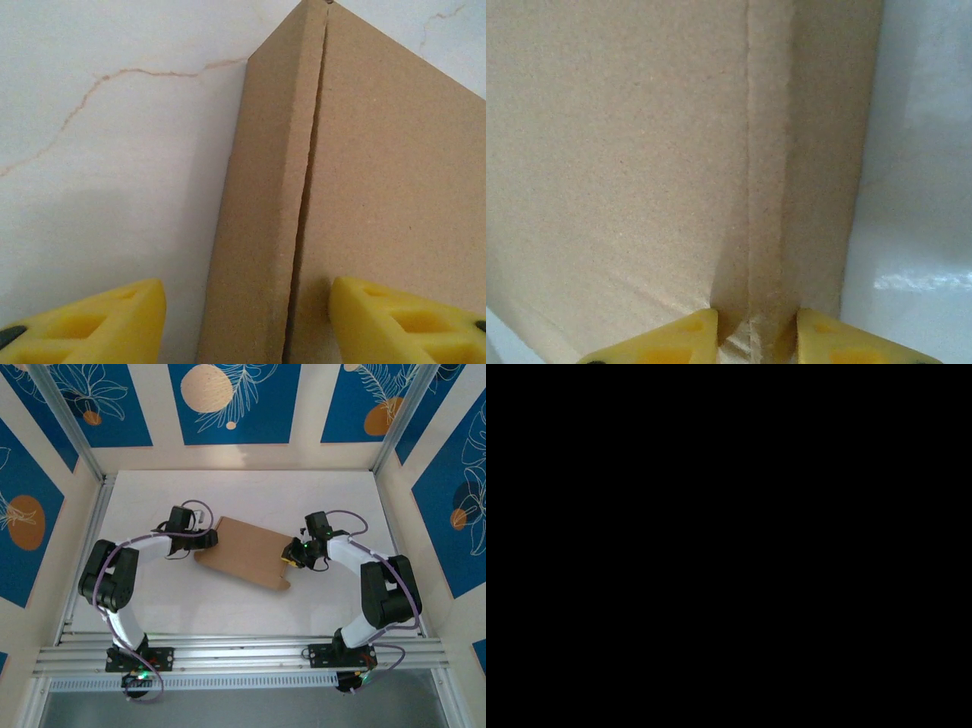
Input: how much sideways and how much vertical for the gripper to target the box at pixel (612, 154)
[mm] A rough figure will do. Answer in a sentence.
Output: The planar move that aligns the end effector with the box at pixel (612, 154) is 46 mm left and 40 mm up.
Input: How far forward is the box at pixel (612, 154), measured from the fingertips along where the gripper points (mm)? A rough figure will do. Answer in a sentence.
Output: The gripper's remaining advance to be level with the box at pixel (612, 154) is 30 mm.
